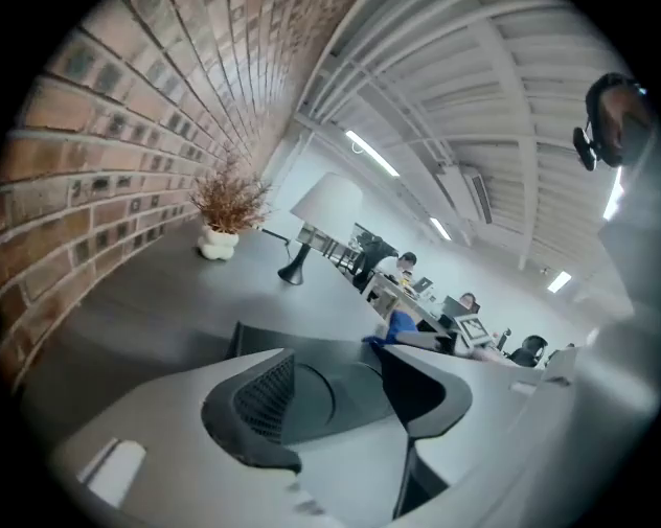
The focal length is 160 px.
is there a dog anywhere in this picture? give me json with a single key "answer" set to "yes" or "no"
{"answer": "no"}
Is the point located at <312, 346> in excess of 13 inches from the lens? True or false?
False.
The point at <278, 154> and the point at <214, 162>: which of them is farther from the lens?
The point at <278, 154>.
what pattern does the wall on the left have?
brick pattern
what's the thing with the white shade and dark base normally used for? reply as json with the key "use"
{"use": "lighting up a space"}
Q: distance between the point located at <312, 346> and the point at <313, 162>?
152.5 inches.
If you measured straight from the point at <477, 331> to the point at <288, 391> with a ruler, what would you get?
13.1 inches.
